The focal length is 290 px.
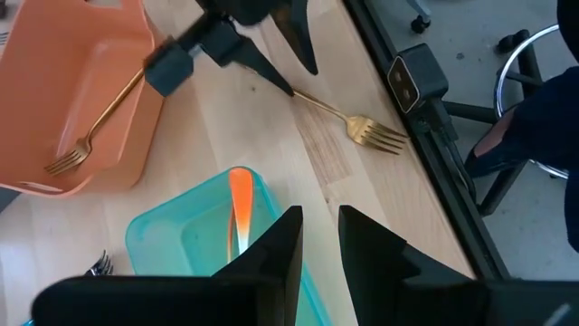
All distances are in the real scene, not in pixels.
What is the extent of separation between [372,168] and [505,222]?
3.166ft

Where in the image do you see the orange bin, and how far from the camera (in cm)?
[54, 62], 32.5 cm

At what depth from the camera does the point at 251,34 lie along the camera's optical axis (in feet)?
1.093

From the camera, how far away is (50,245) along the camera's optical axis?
1.081 ft

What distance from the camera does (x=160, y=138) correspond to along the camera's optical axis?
1.079ft

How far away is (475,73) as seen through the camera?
105.7cm

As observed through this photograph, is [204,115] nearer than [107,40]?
Yes

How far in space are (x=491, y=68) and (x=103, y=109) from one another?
47.80 inches

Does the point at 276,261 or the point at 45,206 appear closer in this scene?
the point at 276,261

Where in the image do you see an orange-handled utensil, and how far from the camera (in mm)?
(241, 208), 241 mm

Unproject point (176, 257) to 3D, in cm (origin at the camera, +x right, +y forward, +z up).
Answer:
(-11.8, 29.8, -9.4)

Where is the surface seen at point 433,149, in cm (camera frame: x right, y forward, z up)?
(13.3, 27.5, 1.5)

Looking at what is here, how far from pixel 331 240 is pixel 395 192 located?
7.6 cm

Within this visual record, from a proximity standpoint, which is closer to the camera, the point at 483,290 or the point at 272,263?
the point at 483,290

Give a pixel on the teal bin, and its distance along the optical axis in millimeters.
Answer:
[195, 240], 300 millimeters

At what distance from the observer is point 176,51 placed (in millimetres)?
195

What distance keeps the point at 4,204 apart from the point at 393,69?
458 millimetres

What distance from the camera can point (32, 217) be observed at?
340mm

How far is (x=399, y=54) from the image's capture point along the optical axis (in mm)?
244

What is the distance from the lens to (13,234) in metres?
0.340
